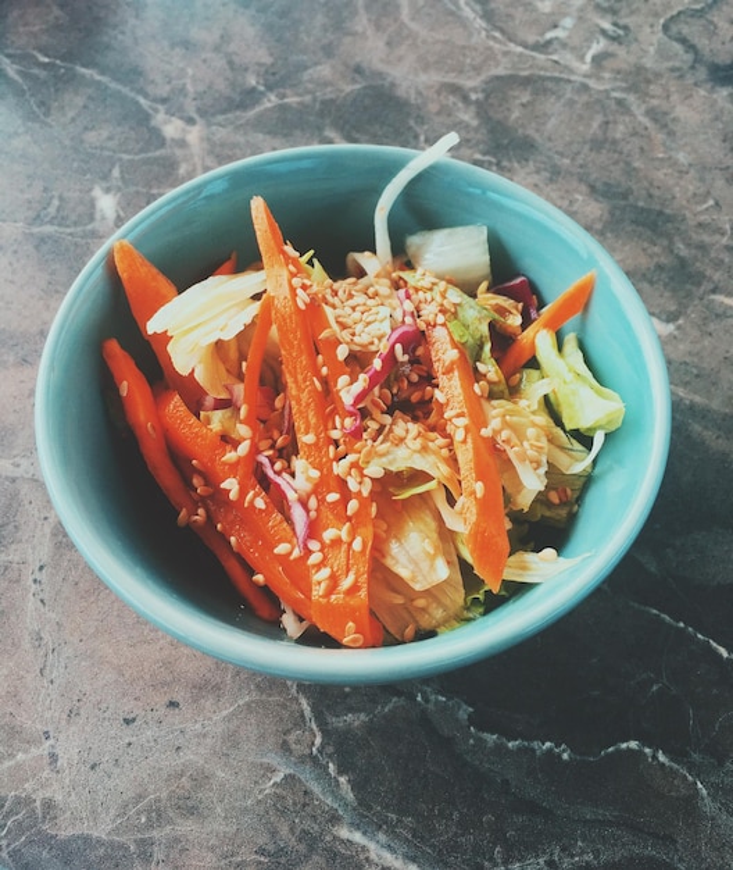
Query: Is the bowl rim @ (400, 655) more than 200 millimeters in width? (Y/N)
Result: N.
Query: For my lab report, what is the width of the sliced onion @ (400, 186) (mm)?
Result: 4 millimeters.
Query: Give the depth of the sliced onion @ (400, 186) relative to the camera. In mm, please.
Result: 358 millimeters.
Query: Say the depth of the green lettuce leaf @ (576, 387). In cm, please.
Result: 34.3 centimeters.
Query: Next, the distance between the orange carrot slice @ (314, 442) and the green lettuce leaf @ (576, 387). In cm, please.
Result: 6.6 centimeters.
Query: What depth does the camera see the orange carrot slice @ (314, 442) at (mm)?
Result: 332 millimeters.
